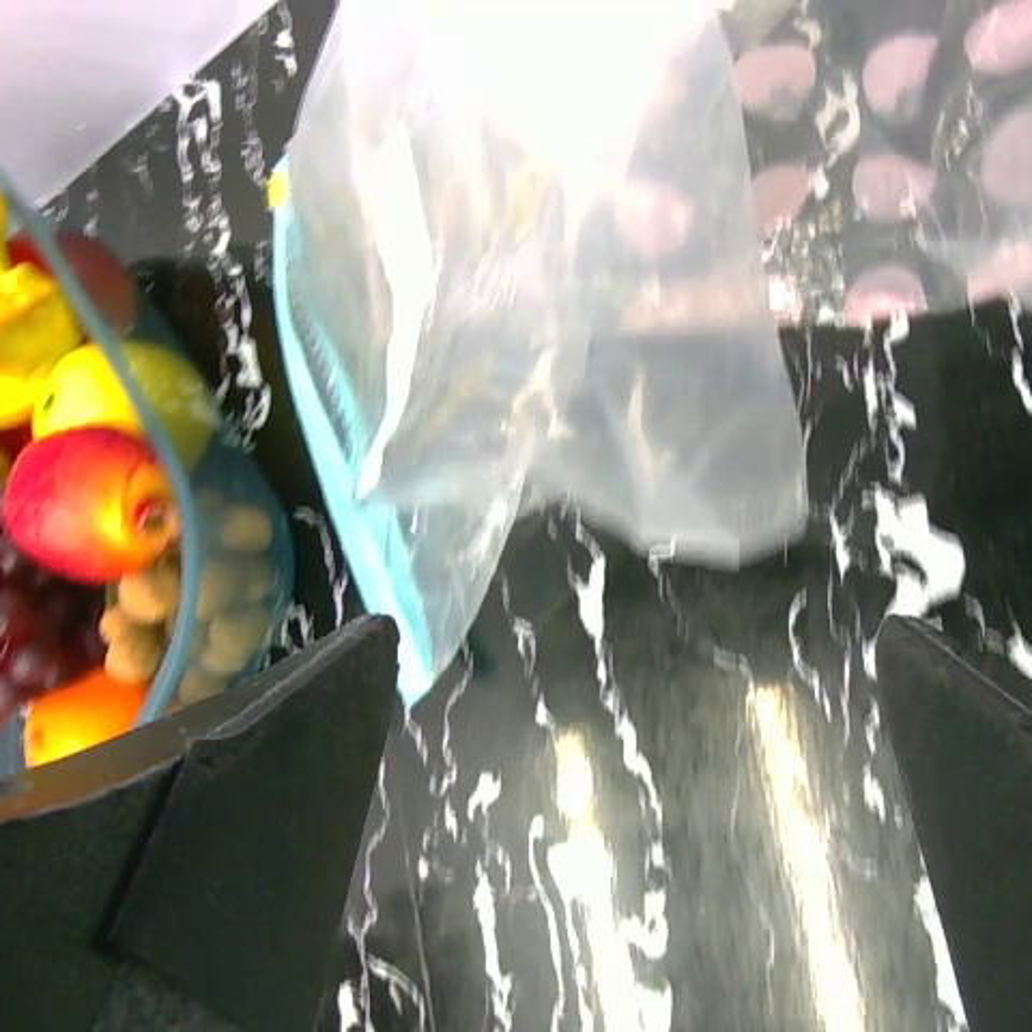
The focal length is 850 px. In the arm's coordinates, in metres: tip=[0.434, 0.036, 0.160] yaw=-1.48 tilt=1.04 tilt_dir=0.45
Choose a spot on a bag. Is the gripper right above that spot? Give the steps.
Bag: pixel (547, 209)
Spot straight below the gripper: (873, 610)
Error right in the image ≈ -0.088 m
Error up in the image ≈ 0.133 m
Image right, in the arm's axes = (cos(yaw), sin(yaw)) = (cos(-1.48), sin(-1.48)) = (0.091, -0.996)
Image up, in the arm's axes = (-sin(yaw), cos(yaw)) = (0.996, 0.091)
Move = error right × image right + error up × image up = -0.088 × (0.091, -0.996) + 0.133 × (0.996, 0.091) = (0.124, 0.100) m
Target = tip + move = (0.434, 0.036) + (0.124, 0.100) = (0.558, 0.136) m
Distance to move = √(0.124² + 0.100²) = 0.159 m
Lined up (within 0.02 m)? 0.159 ≥ 0.02, so no
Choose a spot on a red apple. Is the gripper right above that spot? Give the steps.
Red apple: pixel (104, 274)
Spot straight below the gripper: (873, 610)
Error right in the image ≈ -0.393 m
Error up in the image ≈ 0.174 m
Image right, in the arm's axes = (cos(yaw), sin(yaw)) = (cos(-1.48), sin(-1.48)) = (0.091, -0.996)
Image up, in the arm's axes = (-sin(yaw), cos(yaw)) = (0.996, 0.091)
Move = error right × image right + error up × image up = -0.393 × (0.091, -0.996) + 0.174 × (0.996, 0.091) = (0.138, 0.407) m
Target = tip + move = (0.434, 0.036) + (0.138, 0.407) = (0.572, 0.443) m
Distance to move = √(0.138² + 0.407²) = 0.430 m
Lined up (within 0.02 m)? 0.430 ≥ 0.02, so no
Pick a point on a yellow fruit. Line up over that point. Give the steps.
Yellow fruit: pixel (84, 396)
Spot straight below the gripper: (873, 610)
Error right in the image ≈ -0.347 m
Error up in the image ≈ 0.098 m
Image right, in the arm's axes = (cos(yaw), sin(yaw)) = (cos(-1.48), sin(-1.48)) = (0.091, -0.996)
Image up, in the arm's axes = (-sin(yaw), cos(yaw)) = (0.996, 0.091)
Move = error right × image right + error up × image up = -0.347 × (0.091, -0.996) + 0.098 × (0.996, 0.091) = (0.066, 0.355) m
Target = tip + move = (0.434, 0.036) + (0.066, 0.355) = (0.500, 0.391) m
Distance to move = √(0.066² + 0.355²) = 0.361 m
Lined up to begin with (within 0.02 m)? 0.361 ≥ 0.02, so no
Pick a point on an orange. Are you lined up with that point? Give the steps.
Orange: pixel (89, 710)
Spot straight below the gripper: (873, 610)
Error right in the image ≈ -0.367 m
Error up in the image ≈ -0.052 m
Image right, in the arm's axes = (cos(yaw), sin(yaw)) = (cos(-1.48), sin(-1.48)) = (0.091, -0.996)
Image up, in the arm's axes = (-sin(yaw), cos(yaw)) = (0.996, 0.091)
Move = error right × image right + error up × image up = -0.367 × (0.091, -0.996) + (-0.052) × (0.996, 0.091) = (-0.085, 0.361) m
Target = tip + move = (0.434, 0.036) + (-0.085, 0.361) = (0.349, 0.397) m
Distance to move = √((-0.085)² + 0.361²) = 0.371 m
Lined up (within 0.02 m)? 0.371 ≥ 0.02, so no
